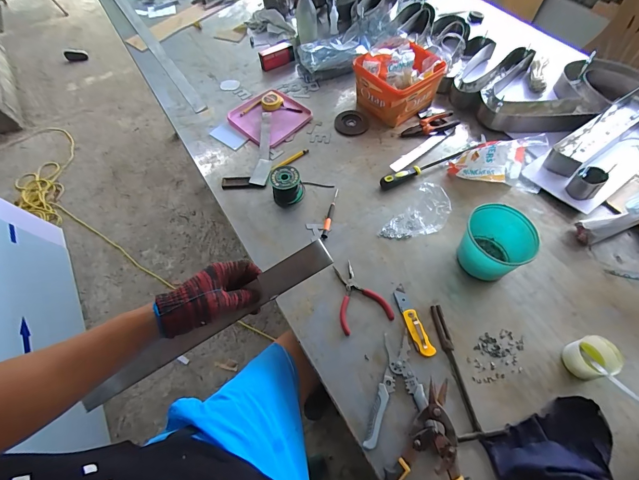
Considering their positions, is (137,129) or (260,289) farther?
(137,129)

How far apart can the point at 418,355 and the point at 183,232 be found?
1385mm

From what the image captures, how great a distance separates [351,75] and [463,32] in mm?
396

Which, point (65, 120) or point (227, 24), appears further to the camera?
point (65, 120)

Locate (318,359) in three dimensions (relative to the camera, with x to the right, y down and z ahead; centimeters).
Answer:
(-0.1, 22.3, 61.9)

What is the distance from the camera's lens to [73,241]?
5.472ft

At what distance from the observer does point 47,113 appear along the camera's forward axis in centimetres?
209.7

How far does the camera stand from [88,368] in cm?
40.4

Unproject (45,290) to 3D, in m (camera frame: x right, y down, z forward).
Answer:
(-1.078, 0.199, 1.328)

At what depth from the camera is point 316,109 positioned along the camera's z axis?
974 millimetres

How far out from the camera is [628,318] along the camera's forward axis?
62.3 cm

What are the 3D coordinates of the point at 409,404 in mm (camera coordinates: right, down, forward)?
(155, 283, 568)

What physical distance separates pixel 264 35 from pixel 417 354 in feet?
3.773

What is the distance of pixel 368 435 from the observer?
539 mm

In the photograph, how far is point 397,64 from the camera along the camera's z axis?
88.2cm

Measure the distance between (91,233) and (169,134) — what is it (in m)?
0.708

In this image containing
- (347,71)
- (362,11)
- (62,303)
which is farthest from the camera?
(62,303)

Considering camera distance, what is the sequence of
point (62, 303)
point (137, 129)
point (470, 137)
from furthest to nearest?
point (137, 129) → point (62, 303) → point (470, 137)

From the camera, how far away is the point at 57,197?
1.780 metres

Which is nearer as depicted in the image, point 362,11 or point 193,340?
point 193,340

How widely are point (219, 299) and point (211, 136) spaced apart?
2.016 ft

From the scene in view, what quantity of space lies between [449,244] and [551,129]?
0.474 meters

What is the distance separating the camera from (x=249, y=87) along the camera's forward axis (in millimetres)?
1036
